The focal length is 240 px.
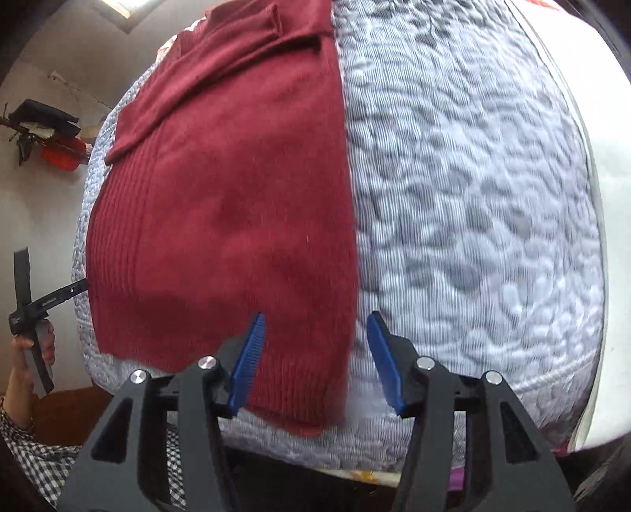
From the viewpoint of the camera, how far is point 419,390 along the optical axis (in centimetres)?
6.9

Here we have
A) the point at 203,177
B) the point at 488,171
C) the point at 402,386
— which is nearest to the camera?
the point at 402,386

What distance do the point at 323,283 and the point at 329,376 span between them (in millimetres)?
68

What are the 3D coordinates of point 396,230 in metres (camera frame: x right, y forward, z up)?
(0.056, 0.162, 0.021)

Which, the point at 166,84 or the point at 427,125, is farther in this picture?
the point at 166,84

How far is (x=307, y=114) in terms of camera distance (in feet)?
0.583

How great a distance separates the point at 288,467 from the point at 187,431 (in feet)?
0.728

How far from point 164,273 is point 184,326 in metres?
0.055

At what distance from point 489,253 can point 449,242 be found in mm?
32

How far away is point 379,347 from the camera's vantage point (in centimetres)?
9.9

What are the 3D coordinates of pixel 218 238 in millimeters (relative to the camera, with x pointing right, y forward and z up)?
(-82, 193, 18)

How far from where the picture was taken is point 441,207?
15.2 cm

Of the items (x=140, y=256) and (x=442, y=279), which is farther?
(x=140, y=256)

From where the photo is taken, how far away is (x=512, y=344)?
4.88 inches

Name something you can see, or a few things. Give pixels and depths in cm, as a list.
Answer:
- quilt (474, 221): 14.3 cm

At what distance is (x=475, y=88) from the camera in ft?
0.462

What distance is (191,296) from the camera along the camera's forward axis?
19.2 cm

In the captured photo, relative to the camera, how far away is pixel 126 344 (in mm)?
228
